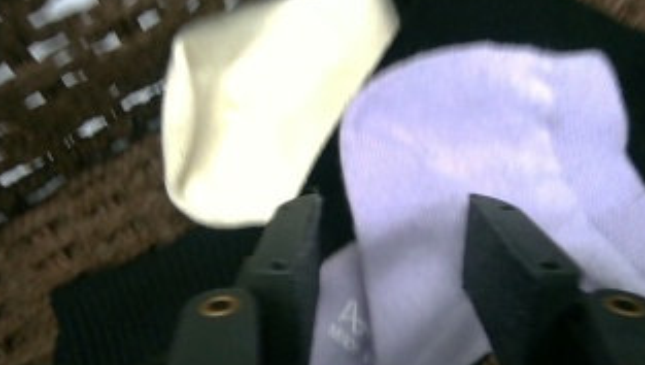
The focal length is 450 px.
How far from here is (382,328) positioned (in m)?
0.099

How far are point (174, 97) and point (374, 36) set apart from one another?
6.8 centimetres

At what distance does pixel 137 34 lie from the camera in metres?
0.138

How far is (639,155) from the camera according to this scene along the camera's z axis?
0.443 ft

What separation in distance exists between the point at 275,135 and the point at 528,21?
0.267ft

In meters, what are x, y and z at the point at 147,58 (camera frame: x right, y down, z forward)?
(-0.055, -0.039, 0.146)

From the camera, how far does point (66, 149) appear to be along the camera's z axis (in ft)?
0.539

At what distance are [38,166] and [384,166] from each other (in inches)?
5.03

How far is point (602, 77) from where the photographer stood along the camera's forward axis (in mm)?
107

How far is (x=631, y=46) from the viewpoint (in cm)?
14.1

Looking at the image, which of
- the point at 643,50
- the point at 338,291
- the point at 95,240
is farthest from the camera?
the point at 95,240

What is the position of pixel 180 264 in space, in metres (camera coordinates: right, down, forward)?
(-0.046, 0.027, 0.146)

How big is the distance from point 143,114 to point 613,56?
0.159 meters

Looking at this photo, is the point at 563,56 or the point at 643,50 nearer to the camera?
the point at 563,56

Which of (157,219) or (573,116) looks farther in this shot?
(157,219)

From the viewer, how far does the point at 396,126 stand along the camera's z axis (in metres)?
0.112

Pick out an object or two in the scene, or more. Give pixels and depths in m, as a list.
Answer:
- ribbed lavender sock (487, 166): 0.106 m

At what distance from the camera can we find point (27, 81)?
0.439 ft
